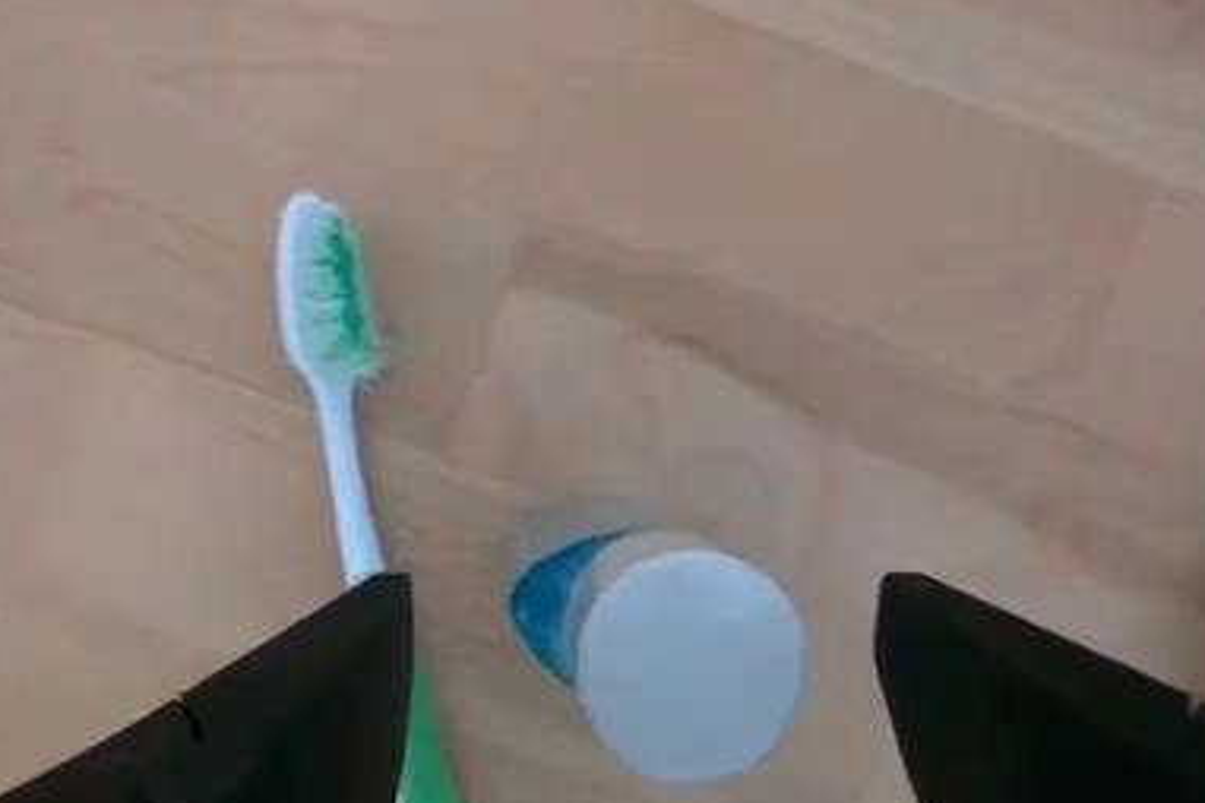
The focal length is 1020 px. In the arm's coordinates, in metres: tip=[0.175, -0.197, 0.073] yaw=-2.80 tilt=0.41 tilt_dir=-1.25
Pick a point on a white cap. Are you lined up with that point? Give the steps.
White cap: pixel (668, 659)
Going straight down, the gripper lands at: (643, 610)
Offset right in the picture ≈ 0.001 m
Offset up in the picture ≈ -0.005 m
Picture right, in the arm's axes = (cos(yaw), sin(yaw)) = (cos(-2.80), sin(-2.80)) = (-0.942, -0.335)
Picture up, in the arm's axes = (-sin(yaw), cos(yaw)) = (0.335, -0.942)
Move = offset right * picture right + offset up * picture up = 0.001 * (-0.942, -0.335) + (-0.005) * (0.335, -0.942) = (-0.003, 0.004) m
New position = tip + move = (0.175, -0.197) + (-0.003, 0.004) = (0.172, -0.193) m
Distance to move = sqrt((-0.003)^2 + 0.004^2) = 0.005 m
Lined up (within 0.02 m)? 0.005 < 0.02, so yes
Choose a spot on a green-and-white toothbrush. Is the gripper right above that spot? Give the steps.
Green-and-white toothbrush: pixel (358, 542)
Going straight down, the gripper lands at: (643, 610)
Offset right in the picture ≈ -0.045 m
Offset up in the picture ≈ 0.003 m
Picture right, in the arm's axes = (cos(yaw), sin(yaw)) = (cos(-2.80), sin(-2.80)) = (-0.942, -0.335)
Picture up, in the arm's axes = (-sin(yaw), cos(yaw)) = (0.335, -0.942)
Move = offset right * picture right + offset up * picture up = -0.045 * (-0.942, -0.335) + 0.003 * (0.335, -0.942) = (0.043, 0.012) m
New position = tip + move = (0.175, -0.197) + (0.043, 0.012) = (0.218, -0.185) m
Distance to move = sqrt(0.043^2 + 0.012^2) = 0.045 m
Lined up (within 0.02 m)? 0.045 >= 0.02, so no
